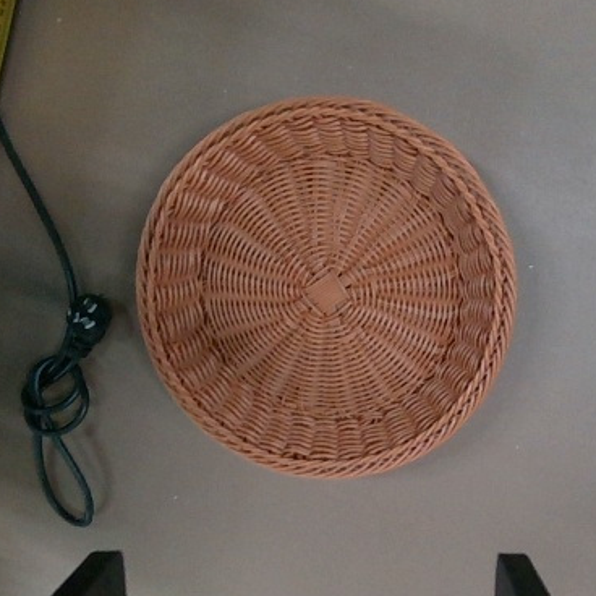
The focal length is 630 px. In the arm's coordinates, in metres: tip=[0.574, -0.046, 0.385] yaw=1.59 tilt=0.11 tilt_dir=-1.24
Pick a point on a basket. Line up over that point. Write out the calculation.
Basket: pixel (327, 287)
Where the gripper would land: (393, 335)
Gap right in the picture ≈ -0.053 m
Gap up in the picture ≈ 0.040 m
Picture right, in the arm's axes = (cos(yaw), sin(yaw)) = (cos(1.59), sin(1.59)) = (-0.019, 1.000)
Picture up, in the arm's axes = (-sin(yaw), cos(yaw)) = (-1.000, -0.019)
Move = gap right · picture right + gap up · picture up = -0.053 · (-0.019, 1.000) + 0.040 · (-1.000, -0.019) = (-0.039, -0.054) m
New position = tip + move = (0.574, -0.046) + (-0.039, -0.054) = (0.535, -0.100) m
Distance to move = √((-0.039)² + (-0.054)²) = 0.067 m
Lined up to begin with (within 0.02 m)? 0.067 ≥ 0.02, so no
